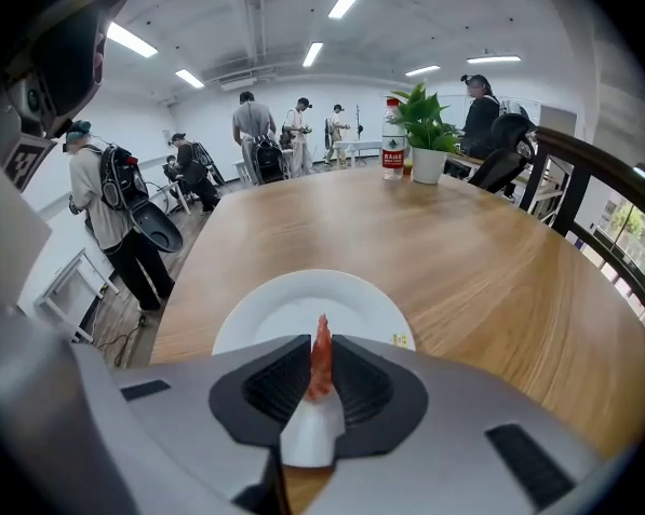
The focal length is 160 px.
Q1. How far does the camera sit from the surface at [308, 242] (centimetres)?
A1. In this image, the depth of the surface at [308, 242] is roughly 22.8cm.

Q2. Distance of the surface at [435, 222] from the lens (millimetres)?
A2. The camera sees the surface at [435, 222] at a depth of 236mm.

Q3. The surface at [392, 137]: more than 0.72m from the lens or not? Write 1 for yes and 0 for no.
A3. 0

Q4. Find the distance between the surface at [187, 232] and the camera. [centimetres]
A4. Measured from the camera, the surface at [187, 232] is 220.0cm away.

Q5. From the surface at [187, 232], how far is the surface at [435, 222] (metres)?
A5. From the surface at [187, 232] to the surface at [435, 222] it is 3.128m.

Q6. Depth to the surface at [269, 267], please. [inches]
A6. Seen from the camera, the surface at [269, 267] lies at a depth of 7.7in.

